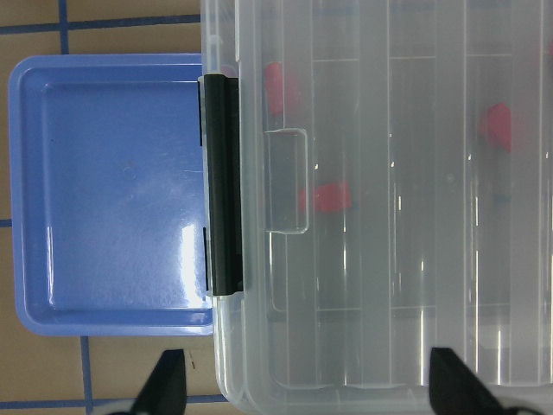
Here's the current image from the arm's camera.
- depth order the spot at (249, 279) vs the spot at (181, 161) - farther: The spot at (181, 161).
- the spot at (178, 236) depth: 49.4 centimeters.
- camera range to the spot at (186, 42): 48.7 centimeters.
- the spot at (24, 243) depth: 47.5 centimeters.
